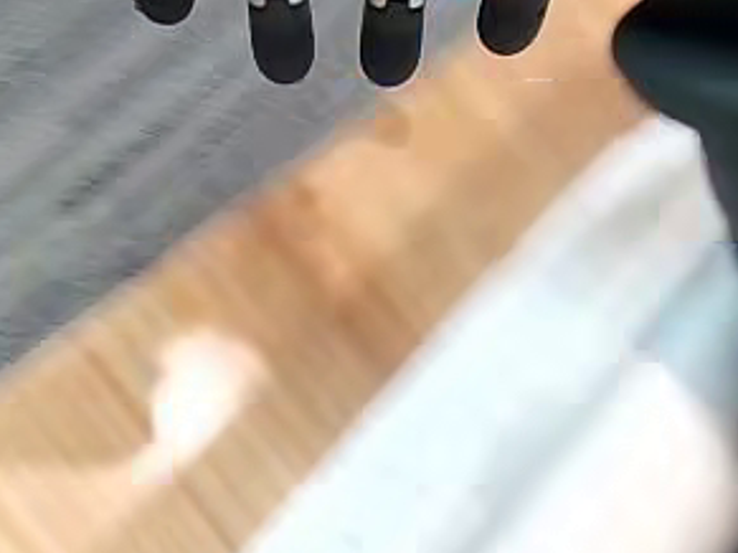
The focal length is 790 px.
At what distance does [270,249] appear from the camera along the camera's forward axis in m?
0.17

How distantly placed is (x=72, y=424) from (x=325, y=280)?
0.06m

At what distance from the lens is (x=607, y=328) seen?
101mm

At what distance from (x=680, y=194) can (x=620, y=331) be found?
23 millimetres

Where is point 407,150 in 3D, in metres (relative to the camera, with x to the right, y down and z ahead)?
(0.009, -0.030, 0.185)

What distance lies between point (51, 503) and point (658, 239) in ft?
0.39

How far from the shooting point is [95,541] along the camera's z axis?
0.15m

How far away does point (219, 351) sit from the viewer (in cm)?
16.4

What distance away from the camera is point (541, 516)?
9.1cm

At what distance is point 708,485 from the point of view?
9.2 centimetres

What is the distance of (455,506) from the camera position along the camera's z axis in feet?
0.31

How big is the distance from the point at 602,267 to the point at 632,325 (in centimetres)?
1.0

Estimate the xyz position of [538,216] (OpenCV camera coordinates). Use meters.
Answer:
(0.039, -0.014, 0.182)

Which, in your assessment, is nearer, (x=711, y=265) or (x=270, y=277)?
(x=711, y=265)

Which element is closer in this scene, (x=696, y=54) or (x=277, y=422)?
(x=696, y=54)

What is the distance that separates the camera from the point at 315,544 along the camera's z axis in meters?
0.10

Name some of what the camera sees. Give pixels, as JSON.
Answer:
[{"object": "table", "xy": [186, 402]}]

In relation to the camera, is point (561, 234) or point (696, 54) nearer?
point (696, 54)
